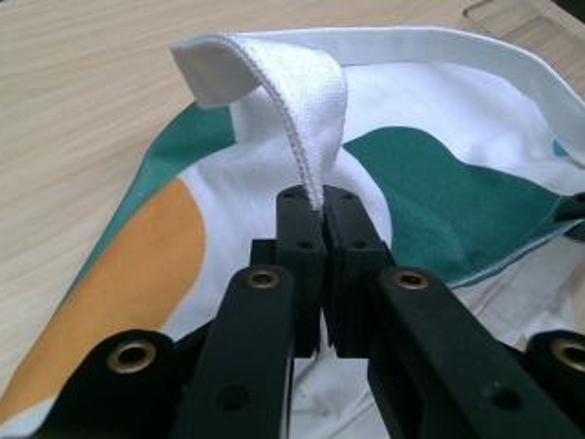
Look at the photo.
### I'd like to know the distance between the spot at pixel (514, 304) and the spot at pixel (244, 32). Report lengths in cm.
Around 33 centimeters.

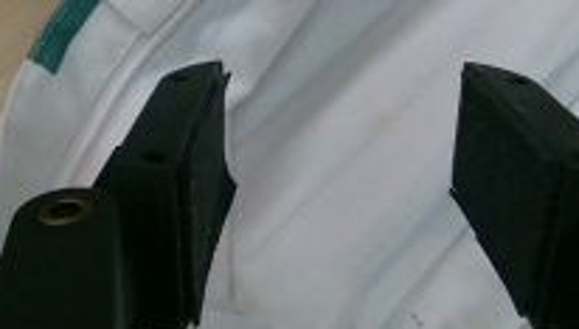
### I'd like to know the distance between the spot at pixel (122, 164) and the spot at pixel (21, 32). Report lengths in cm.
Around 24 centimeters.

